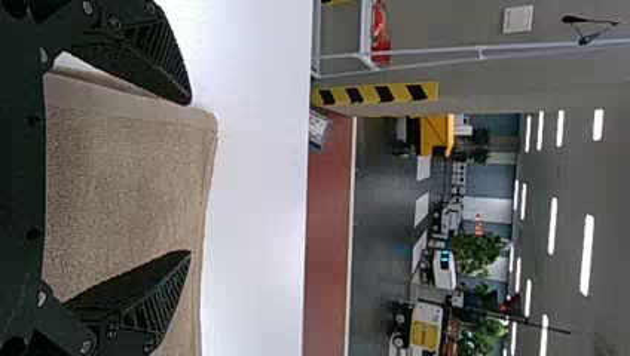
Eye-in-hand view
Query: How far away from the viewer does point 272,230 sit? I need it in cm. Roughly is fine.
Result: 36 cm
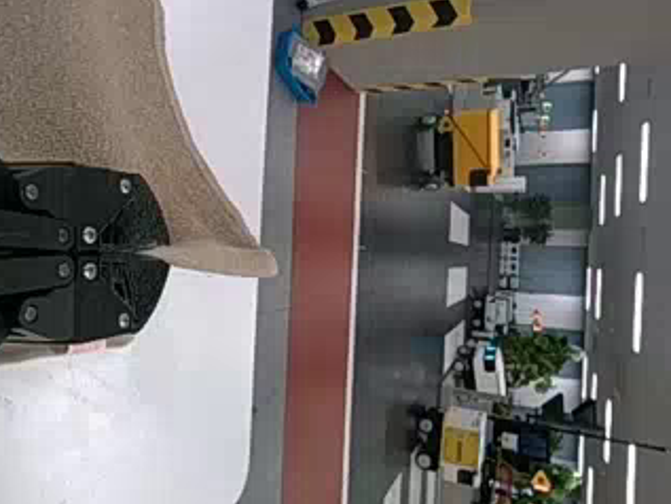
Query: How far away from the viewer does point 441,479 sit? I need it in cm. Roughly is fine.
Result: 584 cm
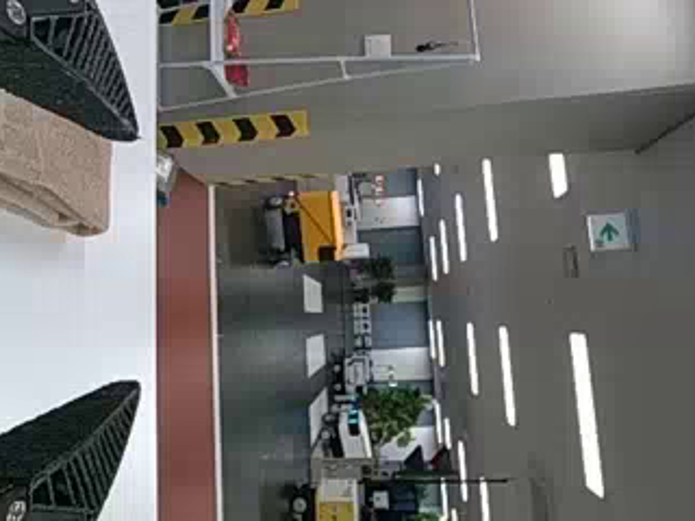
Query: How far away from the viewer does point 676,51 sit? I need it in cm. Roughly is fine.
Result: 213 cm
